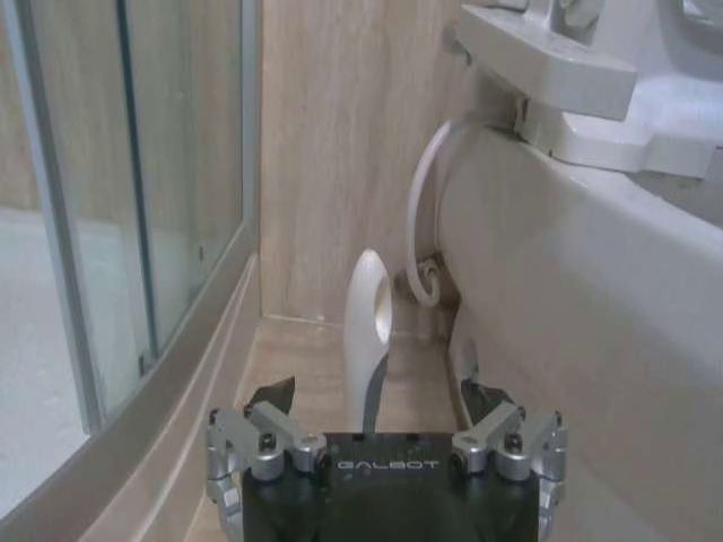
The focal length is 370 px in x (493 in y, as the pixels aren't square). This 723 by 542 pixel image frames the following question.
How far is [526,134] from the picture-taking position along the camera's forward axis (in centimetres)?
44.1

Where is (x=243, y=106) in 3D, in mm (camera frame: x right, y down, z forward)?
(-218, -227, 654)

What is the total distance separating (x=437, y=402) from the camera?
0.709m

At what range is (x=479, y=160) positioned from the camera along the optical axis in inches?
20.07

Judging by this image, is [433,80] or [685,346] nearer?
[685,346]

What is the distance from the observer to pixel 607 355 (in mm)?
323

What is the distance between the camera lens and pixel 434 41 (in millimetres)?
681

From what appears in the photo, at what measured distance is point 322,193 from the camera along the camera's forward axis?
28.92 inches

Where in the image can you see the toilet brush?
(368, 329)

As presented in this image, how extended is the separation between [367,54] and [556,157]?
399 millimetres

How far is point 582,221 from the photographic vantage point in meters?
0.341

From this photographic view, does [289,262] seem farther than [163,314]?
Yes

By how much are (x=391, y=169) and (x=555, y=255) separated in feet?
1.375

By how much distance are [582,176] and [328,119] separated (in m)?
0.458

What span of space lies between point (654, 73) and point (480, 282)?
0.265m

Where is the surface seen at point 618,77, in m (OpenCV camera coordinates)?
(0.170, -0.100, 0.245)

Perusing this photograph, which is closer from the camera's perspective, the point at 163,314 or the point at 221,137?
the point at 163,314

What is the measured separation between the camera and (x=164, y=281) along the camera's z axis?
0.426m
